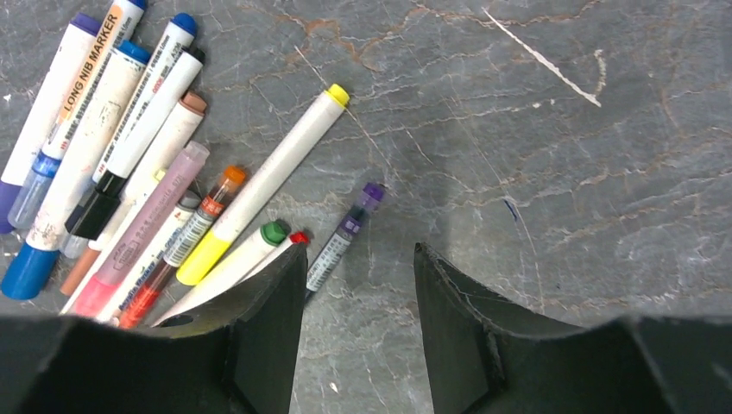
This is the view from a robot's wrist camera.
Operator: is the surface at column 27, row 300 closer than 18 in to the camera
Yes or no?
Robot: yes
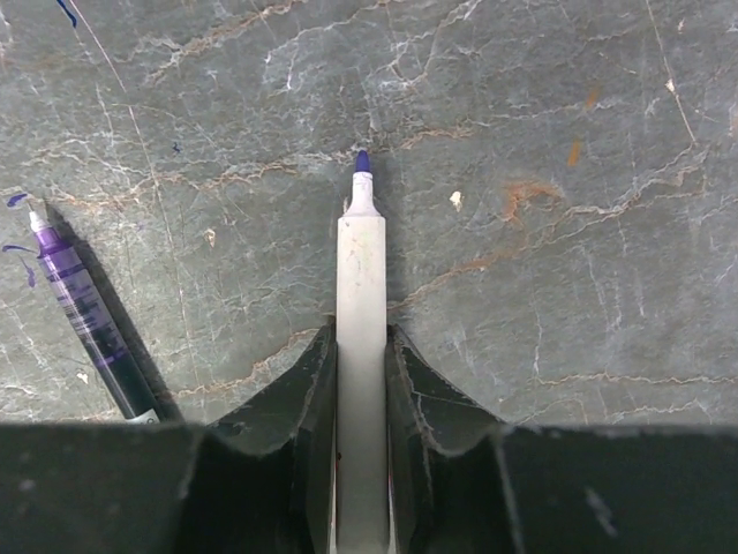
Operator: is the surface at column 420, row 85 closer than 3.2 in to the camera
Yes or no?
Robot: no
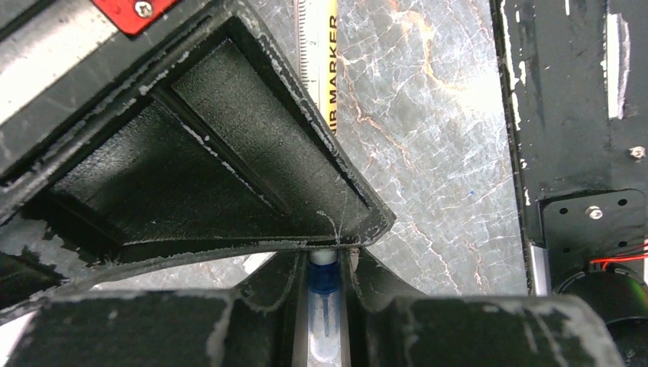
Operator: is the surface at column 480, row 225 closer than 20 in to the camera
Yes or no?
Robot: yes
